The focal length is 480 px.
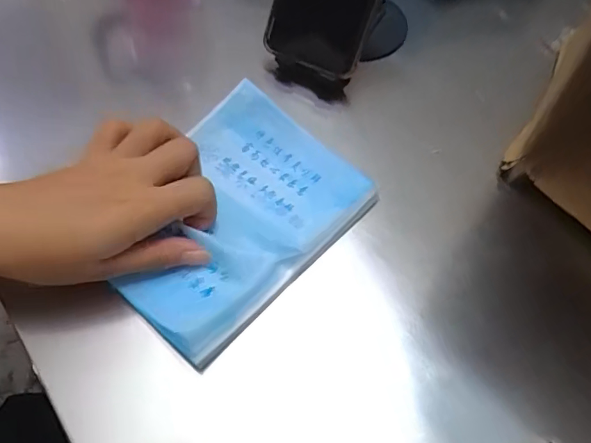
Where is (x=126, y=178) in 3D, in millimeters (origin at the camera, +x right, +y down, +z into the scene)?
(-94, -24, 269)

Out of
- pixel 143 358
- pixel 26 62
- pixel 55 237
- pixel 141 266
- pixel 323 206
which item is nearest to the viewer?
pixel 55 237

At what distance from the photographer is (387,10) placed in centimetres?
42.9

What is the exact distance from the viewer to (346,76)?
1.227 ft

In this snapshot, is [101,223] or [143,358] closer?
[101,223]

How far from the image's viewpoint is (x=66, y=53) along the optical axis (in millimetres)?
675

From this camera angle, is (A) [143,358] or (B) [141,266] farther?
(A) [143,358]

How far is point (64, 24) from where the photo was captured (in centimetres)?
61.5

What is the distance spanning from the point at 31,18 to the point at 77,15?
0.087 meters

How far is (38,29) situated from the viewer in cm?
64.4

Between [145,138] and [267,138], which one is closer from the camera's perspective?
[145,138]

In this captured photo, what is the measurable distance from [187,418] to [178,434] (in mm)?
18

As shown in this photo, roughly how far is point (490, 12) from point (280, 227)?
0.352 metres

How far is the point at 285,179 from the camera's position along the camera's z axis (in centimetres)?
32.8

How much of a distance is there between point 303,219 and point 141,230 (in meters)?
0.098

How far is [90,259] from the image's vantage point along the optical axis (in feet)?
0.831

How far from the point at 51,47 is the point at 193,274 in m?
0.548

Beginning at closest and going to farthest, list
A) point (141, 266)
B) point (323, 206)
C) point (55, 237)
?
point (55, 237)
point (141, 266)
point (323, 206)

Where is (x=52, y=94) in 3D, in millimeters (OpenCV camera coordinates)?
(-382, -200, 762)

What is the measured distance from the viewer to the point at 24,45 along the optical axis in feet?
2.258

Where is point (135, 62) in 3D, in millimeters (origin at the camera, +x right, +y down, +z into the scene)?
(-220, -219, 665)

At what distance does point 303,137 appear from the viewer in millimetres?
338

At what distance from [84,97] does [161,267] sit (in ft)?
1.877
